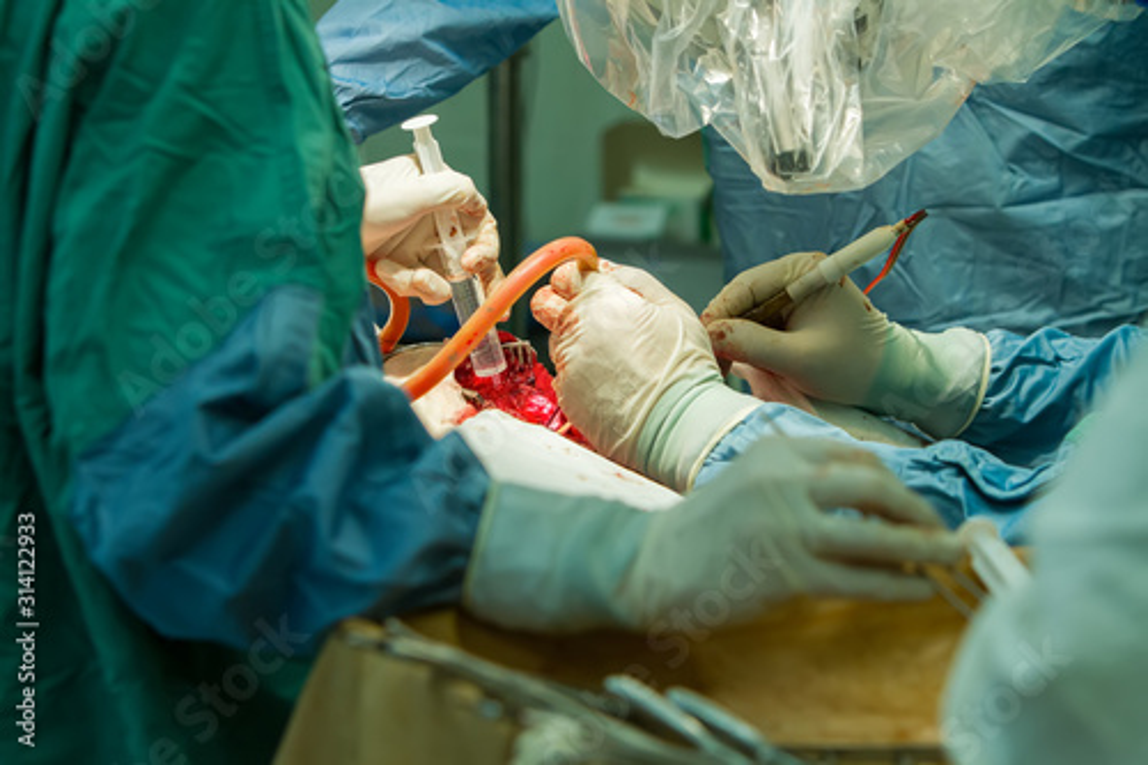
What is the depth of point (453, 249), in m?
1.61
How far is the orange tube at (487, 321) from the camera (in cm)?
156.0
